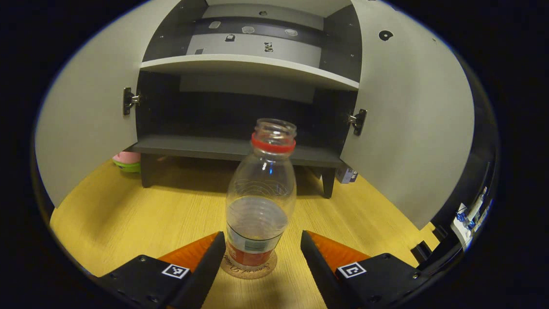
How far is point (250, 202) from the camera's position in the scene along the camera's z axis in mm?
105

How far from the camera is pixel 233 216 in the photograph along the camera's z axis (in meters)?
0.111

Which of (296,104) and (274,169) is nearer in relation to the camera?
(274,169)

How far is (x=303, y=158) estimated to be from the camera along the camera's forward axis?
321 millimetres

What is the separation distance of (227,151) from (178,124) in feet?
0.713

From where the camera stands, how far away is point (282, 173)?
10.6cm

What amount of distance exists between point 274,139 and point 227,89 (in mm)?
455

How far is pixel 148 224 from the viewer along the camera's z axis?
19.3 centimetres

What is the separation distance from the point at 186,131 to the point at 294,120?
363mm

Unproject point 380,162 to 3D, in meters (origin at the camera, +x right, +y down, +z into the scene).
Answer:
(0.184, 0.012, 0.223)

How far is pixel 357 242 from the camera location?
0.262 meters

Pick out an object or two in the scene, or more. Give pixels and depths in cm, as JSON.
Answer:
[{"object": "bottle", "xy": [260, 197], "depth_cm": 10.5}, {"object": "counter", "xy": [148, 212], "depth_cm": 21.8}, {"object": "cabinet", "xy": [245, 66], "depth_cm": 26.3}, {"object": "round coaster", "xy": [248, 274], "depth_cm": 15.0}]

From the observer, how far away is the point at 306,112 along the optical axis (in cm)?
54.0

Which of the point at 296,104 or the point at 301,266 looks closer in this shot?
the point at 301,266

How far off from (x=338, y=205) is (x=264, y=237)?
1.098ft

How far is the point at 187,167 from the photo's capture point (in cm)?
39.5

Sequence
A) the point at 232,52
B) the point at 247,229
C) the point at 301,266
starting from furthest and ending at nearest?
1. the point at 232,52
2. the point at 301,266
3. the point at 247,229

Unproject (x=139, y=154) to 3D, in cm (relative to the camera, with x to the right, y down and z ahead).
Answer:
(-35.5, -0.6, 29.5)
